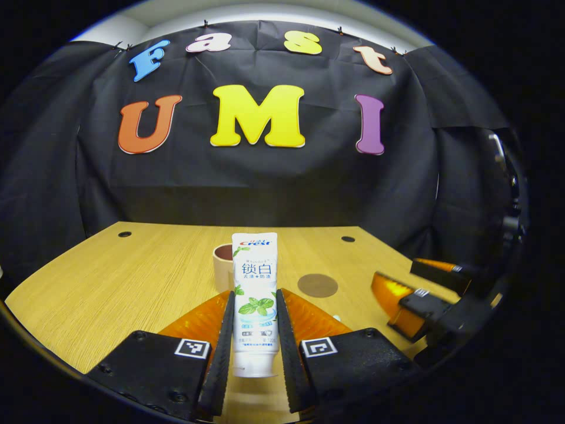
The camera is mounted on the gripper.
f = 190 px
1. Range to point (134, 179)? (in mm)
Around 557 mm.
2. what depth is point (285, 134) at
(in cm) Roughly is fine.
Looks like 62 cm.
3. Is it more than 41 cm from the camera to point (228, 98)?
yes
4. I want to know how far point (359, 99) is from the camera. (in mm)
597 mm from the camera.
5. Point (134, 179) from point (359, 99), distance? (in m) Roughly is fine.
Approximately 0.98 m.
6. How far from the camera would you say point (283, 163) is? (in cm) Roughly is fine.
Its depth is about 64 cm.
